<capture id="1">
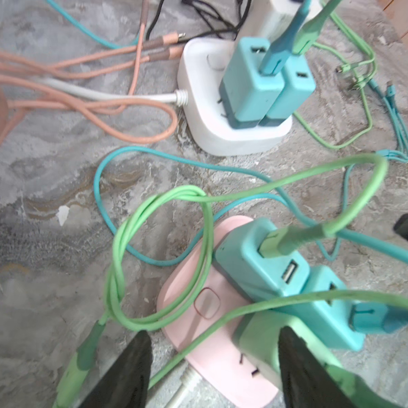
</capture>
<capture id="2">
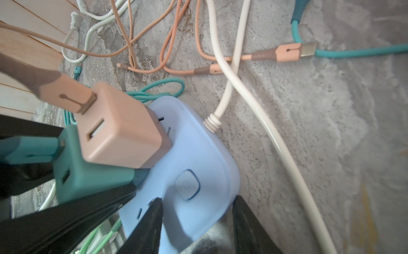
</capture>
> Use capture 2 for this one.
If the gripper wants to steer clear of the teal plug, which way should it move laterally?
Right
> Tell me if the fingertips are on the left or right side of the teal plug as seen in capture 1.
Left
